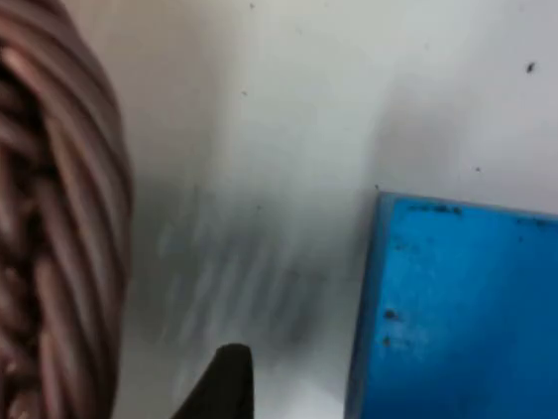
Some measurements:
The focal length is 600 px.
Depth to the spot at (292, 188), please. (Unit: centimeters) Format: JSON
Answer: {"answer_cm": 13.3}
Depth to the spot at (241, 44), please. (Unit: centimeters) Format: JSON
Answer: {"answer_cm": 13.3}
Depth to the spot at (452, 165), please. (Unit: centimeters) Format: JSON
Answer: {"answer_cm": 12.8}
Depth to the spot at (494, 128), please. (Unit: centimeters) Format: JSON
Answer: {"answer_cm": 12.7}
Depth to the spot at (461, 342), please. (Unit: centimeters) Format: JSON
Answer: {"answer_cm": 7.9}
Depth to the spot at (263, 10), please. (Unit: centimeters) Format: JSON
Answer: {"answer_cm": 13.2}
